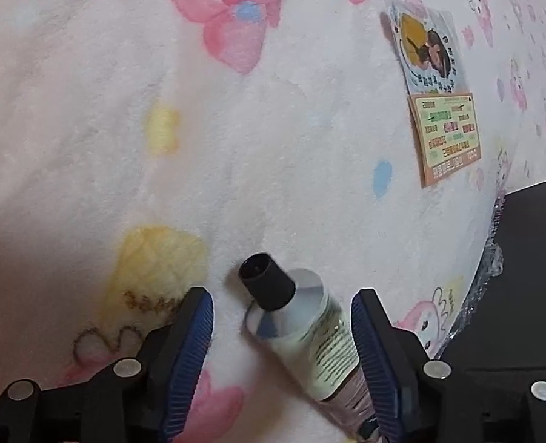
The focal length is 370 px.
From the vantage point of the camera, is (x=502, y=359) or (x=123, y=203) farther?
(x=502, y=359)

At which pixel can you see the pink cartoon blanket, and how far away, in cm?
(37, 81), 8.1 cm

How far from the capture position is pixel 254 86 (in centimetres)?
13.2

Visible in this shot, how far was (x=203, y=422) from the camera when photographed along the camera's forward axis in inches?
5.05

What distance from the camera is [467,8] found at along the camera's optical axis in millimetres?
285

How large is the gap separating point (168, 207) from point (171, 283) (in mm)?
24

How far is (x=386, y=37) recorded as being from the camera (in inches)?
7.40

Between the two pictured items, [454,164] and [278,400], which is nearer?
[278,400]

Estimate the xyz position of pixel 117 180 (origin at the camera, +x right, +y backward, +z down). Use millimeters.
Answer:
(-45, -100, -11)

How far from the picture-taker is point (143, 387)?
2.94 inches

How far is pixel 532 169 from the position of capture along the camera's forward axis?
1.361ft

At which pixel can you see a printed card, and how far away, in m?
(441, 99), 0.223 m

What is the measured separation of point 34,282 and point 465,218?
0.261 meters

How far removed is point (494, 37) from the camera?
1.108 ft

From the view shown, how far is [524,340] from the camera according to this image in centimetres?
20.1

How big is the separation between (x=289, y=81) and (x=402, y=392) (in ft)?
0.394

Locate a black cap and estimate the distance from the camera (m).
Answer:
(269, 284), 0.123 m

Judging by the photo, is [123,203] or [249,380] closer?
[123,203]

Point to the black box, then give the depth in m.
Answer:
(541,281), 0.228 m

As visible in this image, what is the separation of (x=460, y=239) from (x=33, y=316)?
0.829 ft

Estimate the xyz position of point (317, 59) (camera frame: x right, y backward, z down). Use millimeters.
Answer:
(19, -153, -71)
